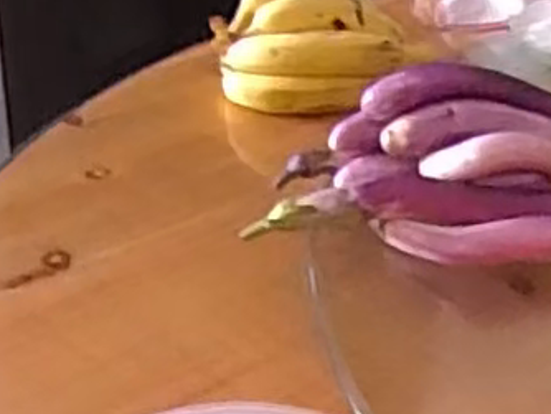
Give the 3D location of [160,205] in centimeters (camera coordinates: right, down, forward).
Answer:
(-8.3, -0.1, 81.2)

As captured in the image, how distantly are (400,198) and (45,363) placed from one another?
0.775ft

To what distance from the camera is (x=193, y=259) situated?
746 millimetres

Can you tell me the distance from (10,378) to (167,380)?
88mm

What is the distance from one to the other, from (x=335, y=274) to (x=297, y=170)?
0.088 meters

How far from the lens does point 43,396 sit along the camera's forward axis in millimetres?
632

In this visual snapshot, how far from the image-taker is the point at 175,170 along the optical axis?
855 millimetres

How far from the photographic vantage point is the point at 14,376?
644 millimetres

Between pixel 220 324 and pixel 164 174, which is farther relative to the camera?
pixel 164 174

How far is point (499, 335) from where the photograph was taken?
2.282 ft

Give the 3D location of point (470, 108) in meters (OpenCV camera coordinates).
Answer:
(0.131, -0.066, 0.735)

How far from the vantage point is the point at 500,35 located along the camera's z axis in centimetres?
105.6

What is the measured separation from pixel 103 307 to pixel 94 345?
1.50 inches

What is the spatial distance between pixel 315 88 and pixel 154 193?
0.619ft

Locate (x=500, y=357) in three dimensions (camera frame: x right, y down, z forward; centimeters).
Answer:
(13.6, 9.1, 66.9)

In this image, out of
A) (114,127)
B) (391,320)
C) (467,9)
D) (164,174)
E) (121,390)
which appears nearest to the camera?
(121,390)

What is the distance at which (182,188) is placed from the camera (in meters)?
0.828

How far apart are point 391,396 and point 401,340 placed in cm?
7.5

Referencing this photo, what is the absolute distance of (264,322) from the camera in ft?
2.243

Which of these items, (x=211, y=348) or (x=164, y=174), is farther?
(x=164, y=174)

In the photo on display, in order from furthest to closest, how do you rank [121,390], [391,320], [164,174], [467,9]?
[467,9], [164,174], [391,320], [121,390]

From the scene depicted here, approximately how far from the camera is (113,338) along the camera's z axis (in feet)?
2.227
